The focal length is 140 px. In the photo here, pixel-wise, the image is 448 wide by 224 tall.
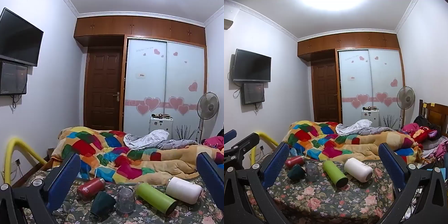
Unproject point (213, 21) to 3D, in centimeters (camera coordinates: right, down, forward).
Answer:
(165.0, -162.1, 152.3)

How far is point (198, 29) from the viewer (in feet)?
6.261

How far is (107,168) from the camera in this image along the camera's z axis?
0.824 meters

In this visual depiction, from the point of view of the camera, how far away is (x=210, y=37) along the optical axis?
1.729 meters

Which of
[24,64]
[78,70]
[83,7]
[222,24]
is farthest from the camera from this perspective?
[78,70]

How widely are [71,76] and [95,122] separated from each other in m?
1.127

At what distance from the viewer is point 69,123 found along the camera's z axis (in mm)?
2556

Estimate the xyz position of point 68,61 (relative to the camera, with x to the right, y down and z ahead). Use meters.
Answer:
(-0.814, -0.878, 2.277)

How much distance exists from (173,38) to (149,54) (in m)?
0.552

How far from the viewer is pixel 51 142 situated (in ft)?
6.197

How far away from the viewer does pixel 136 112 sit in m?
2.315

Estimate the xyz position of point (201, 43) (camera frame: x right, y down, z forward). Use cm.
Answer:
(158.6, -131.4, 194.0)

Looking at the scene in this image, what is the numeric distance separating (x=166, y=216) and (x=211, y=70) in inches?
92.96

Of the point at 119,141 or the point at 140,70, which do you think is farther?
the point at 140,70

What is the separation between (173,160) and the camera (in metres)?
0.798

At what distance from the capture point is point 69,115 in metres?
2.563

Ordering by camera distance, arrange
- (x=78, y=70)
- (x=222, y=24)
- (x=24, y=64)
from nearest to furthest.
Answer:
(x=24, y=64) < (x=222, y=24) < (x=78, y=70)

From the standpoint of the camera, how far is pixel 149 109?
2.270 m

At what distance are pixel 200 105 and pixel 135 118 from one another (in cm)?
108.6

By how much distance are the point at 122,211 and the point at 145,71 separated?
2.160 meters

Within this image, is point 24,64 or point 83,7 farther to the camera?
point 83,7

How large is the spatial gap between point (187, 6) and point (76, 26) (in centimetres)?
202.2

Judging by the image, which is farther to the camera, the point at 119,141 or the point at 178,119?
the point at 178,119
